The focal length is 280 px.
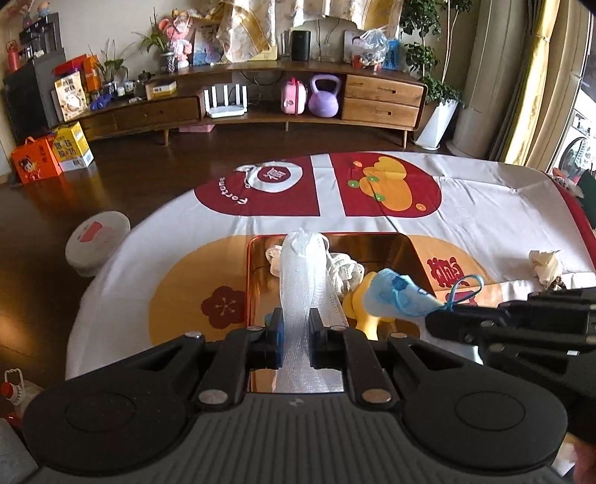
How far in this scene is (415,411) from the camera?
5.0 centimetres

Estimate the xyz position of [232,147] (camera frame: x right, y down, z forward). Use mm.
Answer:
(-370, -602, 1562)

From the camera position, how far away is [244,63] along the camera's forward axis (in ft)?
4.565

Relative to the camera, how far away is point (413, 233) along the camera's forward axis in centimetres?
40.1

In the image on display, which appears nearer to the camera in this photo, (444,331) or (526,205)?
(444,331)

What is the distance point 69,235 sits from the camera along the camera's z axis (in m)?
1.057

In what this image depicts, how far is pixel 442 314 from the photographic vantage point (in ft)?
0.481

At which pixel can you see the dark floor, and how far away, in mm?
(123, 182), 1329 mm

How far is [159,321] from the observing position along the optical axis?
28.2 cm

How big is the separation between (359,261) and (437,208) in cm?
22.2

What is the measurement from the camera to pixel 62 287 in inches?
33.88

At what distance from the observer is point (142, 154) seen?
4.976 feet

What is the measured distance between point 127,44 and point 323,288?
6.952ft

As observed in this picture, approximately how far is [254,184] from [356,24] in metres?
1.507

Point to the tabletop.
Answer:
(465, 209)

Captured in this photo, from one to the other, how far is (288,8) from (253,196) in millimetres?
1483

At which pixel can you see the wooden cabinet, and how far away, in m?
[261,93], 1.649 m

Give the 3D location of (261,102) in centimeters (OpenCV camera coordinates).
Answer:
(-22.1, -96.2, 165.4)

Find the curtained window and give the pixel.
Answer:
(536, 75)

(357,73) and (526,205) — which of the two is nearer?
(526,205)
